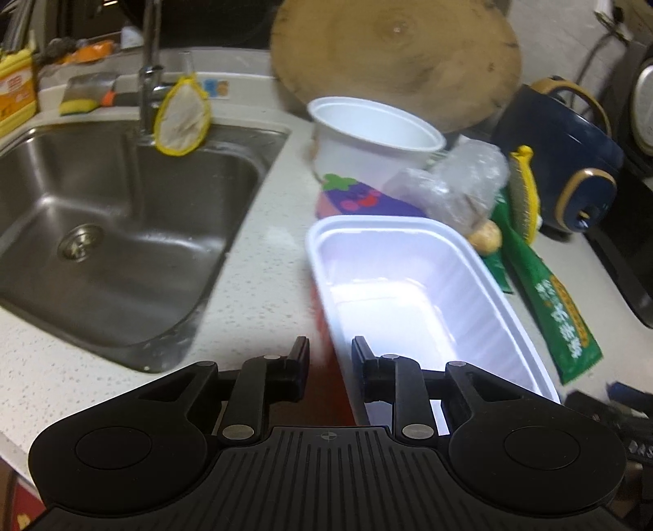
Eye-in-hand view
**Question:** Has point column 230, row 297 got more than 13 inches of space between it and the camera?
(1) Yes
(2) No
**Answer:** 2

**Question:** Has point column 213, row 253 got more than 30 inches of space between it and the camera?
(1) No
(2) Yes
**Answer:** 1

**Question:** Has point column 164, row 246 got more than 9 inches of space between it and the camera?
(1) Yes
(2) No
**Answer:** 1

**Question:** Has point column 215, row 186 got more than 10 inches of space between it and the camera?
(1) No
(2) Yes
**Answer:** 2

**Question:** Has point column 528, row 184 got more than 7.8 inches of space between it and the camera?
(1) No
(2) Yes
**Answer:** 2

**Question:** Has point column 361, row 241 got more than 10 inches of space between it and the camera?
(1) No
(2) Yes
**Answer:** 1

